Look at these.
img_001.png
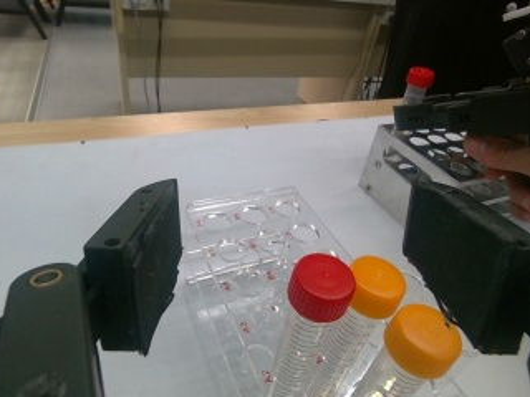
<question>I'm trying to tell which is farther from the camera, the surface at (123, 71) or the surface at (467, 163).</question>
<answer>The surface at (123, 71), I'd say.</answer>
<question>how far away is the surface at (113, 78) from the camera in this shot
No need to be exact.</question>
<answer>8 ft, roughly.</answer>
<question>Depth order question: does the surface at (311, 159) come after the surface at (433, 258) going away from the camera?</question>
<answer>yes</answer>
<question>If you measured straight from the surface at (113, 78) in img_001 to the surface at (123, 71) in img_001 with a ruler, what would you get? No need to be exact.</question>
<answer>About 3 ft apart.</answer>
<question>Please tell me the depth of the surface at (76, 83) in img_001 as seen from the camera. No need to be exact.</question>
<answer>Roughly 7 ft from the viewpoint.</answer>
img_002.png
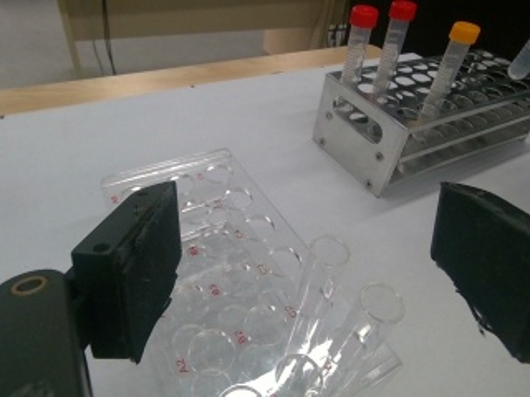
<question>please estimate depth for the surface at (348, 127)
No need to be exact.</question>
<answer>The camera is 1 ft from the surface at (348, 127).</answer>
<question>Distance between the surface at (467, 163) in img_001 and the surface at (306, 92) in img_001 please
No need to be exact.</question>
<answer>7 ft or so.</answer>
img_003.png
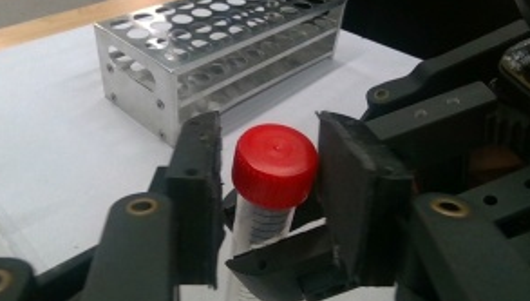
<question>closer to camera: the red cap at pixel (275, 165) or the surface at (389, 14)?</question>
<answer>It looks like the red cap at pixel (275, 165) is nearer.</answer>
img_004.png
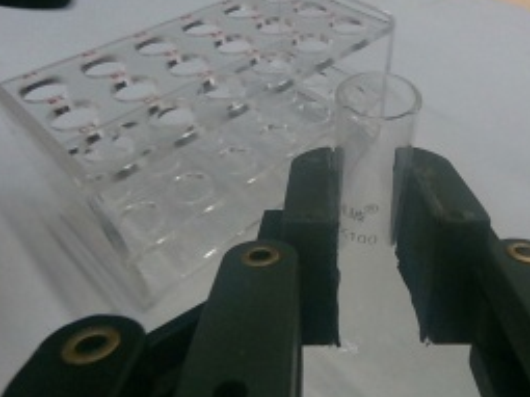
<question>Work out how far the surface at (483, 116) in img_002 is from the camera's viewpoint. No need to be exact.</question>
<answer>1 ft.</answer>
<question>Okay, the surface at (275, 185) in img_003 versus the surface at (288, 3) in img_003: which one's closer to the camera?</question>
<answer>Should be the surface at (275, 185) in img_003.</answer>
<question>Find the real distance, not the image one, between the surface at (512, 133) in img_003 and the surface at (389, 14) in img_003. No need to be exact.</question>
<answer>I get 4 ft.</answer>
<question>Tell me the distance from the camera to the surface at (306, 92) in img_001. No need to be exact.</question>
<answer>Depth: 8 ft.</answer>
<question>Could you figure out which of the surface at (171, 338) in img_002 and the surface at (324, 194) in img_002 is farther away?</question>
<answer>My answer is the surface at (324, 194) in img_002.</answer>
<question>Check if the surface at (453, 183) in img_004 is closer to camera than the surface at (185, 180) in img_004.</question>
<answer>yes</answer>
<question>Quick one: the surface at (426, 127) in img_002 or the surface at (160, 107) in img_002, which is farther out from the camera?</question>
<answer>That's the surface at (160, 107) in img_002.</answer>
